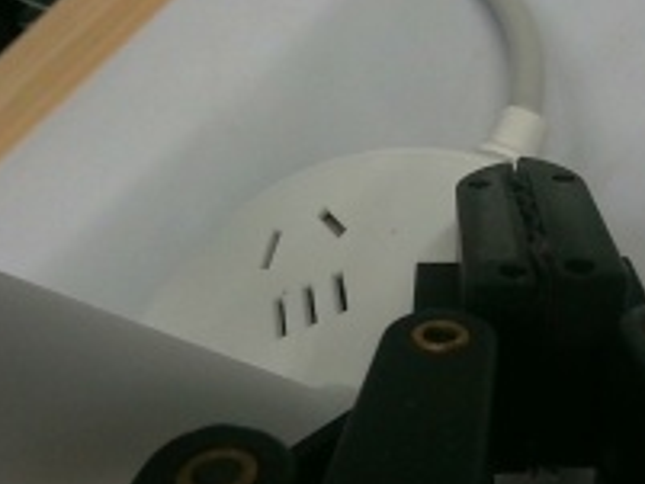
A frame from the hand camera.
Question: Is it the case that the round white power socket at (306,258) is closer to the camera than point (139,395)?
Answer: no

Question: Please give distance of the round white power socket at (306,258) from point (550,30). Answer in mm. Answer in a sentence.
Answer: Between the round white power socket at (306,258) and point (550,30), the distance is 81 millimeters.

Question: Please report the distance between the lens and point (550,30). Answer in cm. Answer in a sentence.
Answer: Relative to the camera, point (550,30) sits at a depth of 15.8 centimeters.

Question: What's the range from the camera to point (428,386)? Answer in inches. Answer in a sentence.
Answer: Seen from the camera, point (428,386) lies at a depth of 2.6 inches.

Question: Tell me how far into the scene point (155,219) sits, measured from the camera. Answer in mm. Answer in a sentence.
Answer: Seen from the camera, point (155,219) lies at a depth of 213 millimeters.

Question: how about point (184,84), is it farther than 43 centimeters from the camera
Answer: no

